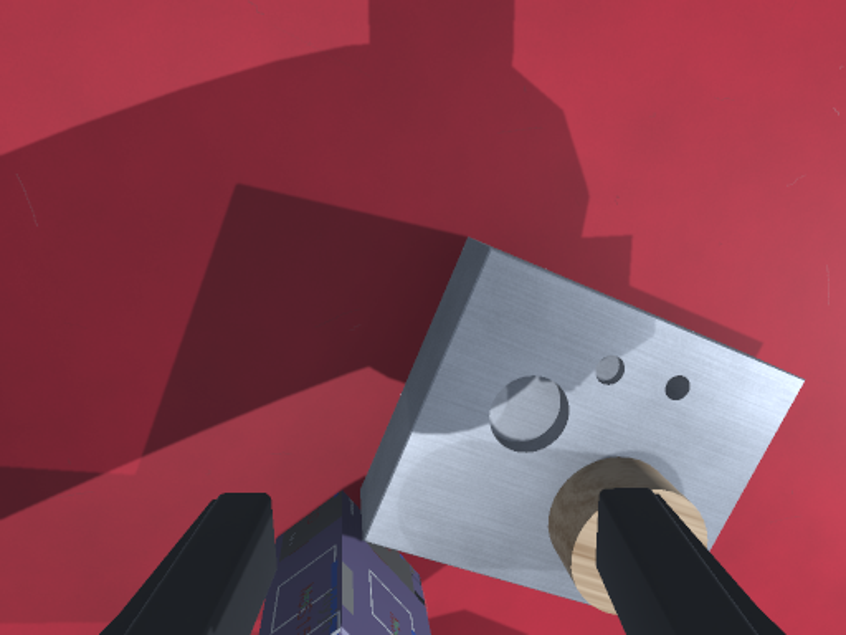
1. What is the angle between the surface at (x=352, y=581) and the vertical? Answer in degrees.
0°.
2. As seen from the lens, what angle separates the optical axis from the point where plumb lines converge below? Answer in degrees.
16°.
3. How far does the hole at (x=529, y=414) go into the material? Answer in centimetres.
0.8 centimeters.
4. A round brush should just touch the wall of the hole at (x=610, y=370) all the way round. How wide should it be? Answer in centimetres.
1.0 centimeters.
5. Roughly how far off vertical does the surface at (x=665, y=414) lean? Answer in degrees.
90°.
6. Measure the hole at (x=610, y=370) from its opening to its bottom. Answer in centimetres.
0.4 centimeters.
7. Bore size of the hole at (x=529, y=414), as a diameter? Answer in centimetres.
2.6 centimeters.
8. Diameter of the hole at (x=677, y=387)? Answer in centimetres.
0.9 centimeters.
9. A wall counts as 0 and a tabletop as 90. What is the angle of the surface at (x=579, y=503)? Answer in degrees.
0°.
